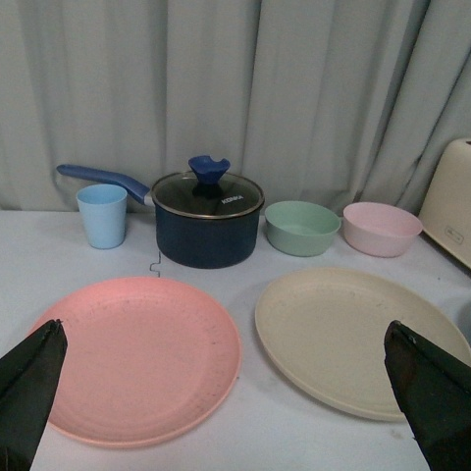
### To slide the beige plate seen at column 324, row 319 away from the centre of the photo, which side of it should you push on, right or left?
left

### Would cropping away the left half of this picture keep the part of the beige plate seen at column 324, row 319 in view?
yes

